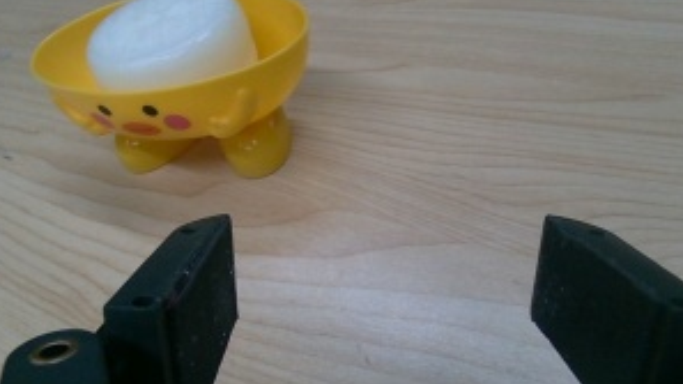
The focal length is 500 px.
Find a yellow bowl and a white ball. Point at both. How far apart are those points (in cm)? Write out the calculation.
Yellow bowl: at (224, 106), depth ~ 18.3 cm
White ball: at (173, 40), depth ~ 18.5 cm
Offset in the image plane ~ 3.2 cm
Depth offset = 18.5 - 18.3 = 0.2 cm
Total distance = sqrt(offset in the image plane**2 + depth offset**2) = sqrt(3.2**2 + 0.2**2) = 3.2 cm
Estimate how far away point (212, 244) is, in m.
0.09
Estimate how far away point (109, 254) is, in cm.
21.2
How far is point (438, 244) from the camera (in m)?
0.18
